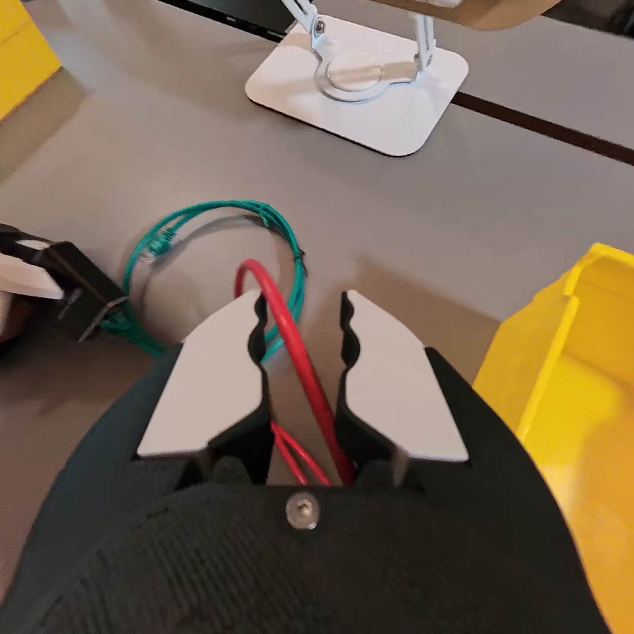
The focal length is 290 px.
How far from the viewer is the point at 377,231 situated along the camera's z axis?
0.283m

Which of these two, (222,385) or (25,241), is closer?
(222,385)

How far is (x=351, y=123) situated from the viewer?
0.318 m

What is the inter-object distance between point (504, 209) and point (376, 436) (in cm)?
30.2

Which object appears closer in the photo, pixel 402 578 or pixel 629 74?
pixel 402 578

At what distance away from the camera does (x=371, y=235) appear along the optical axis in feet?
0.926

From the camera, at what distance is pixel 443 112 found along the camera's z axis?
1.046 ft

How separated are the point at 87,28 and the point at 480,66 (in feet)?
1.771

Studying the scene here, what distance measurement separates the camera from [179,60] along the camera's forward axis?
366 millimetres

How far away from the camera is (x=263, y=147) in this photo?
31.9 cm

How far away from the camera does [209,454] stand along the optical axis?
0.064 meters

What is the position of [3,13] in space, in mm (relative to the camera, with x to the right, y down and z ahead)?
(-349, -338, 298)

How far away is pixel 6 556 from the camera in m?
0.213

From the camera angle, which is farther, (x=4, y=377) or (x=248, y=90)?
(x=248, y=90)

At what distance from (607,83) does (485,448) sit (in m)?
0.471

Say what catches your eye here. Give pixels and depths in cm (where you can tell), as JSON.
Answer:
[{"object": "yellow bin", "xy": [573, 393], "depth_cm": 23.3}, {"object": "red cord", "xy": [296, 345]}, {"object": "looped green cord", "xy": [227, 204]}]

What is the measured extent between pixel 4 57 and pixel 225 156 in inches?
11.50

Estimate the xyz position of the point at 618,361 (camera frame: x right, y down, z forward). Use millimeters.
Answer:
(215, 32, 219)
